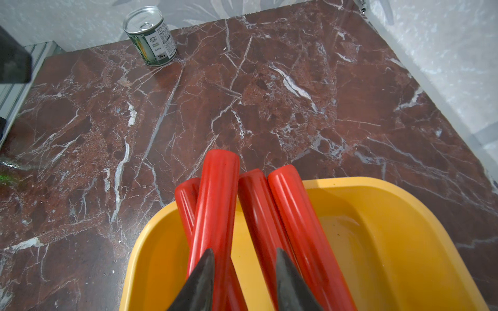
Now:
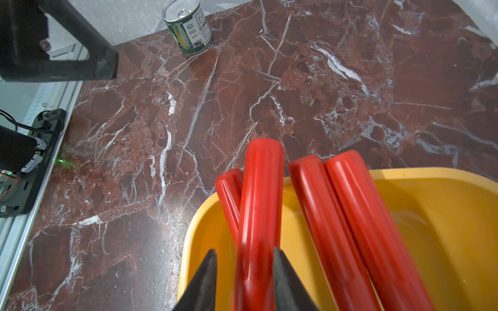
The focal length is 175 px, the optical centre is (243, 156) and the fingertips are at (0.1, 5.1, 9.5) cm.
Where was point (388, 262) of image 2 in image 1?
[316, 266]
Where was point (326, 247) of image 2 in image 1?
[264, 255]
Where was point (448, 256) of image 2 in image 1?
[377, 254]
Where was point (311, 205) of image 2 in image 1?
[254, 215]
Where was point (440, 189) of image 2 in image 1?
[365, 195]
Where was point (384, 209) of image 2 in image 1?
[313, 217]
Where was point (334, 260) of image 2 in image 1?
[271, 268]
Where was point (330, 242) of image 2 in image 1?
[267, 250]
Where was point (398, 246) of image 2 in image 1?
[323, 249]
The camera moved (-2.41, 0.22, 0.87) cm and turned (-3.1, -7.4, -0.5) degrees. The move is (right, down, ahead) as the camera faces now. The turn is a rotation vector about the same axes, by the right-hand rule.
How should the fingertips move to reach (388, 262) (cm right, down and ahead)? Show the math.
Same point in image 1: (316, 266)
Lens distortion: small
With the camera's turn undone = (316, 266) rotated by (3.1, 7.4, 0.5) degrees = (340, 260)
Parallax in x = 340 - 388 = -48 px
Pixels from centre = 340 - 243 = 97 px
Depth = (focal length × move right - pixels from centre × move ahead) / parallax = (175 × (-2.41) - 97 × 0.87) / (-48) = (-421.75 - 84.39) / (-48) = -506.14 / (-48) = 10.5 cm
Right of the camera ≈ 8.8 cm
Down from the camera ≈ 5.9 cm
Offset = (right, down, depth) - fingertips = (8.8, 5.9, 10.5) - (0.1, 5.1, 9.5) = (8.7, 0.8, 1.0) cm
Would the fingertips close on that exact spot? no
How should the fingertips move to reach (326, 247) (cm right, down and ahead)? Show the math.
Same point in image 1: (264, 255)
Lens distortion: small
With the camera's turn undone = (264, 255) rotated by (3.1, 7.4, 0.5) degrees = (286, 245)
Parallax in x = 286 - 326 = -40 px
Pixels from centre = 286 - 243 = 43 px
Depth = (focal length × move right - pixels from centre × move ahead) / parallax = (175 × (-2.41) - 43 × 0.87) / (-40) = (-421.75 - 37.41) / (-40) = -459.16 / (-40) = 11.5 cm
Right of the camera ≈ 5.5 cm
Down from the camera ≈ 5.6 cm
Offset = (right, down, depth) - fingertips = (5.5, 5.6, 11.5) - (0.1, 5.1, 9.5) = (5.4, 0.5, 2.0) cm
Would the fingertips close on that exact spot? no
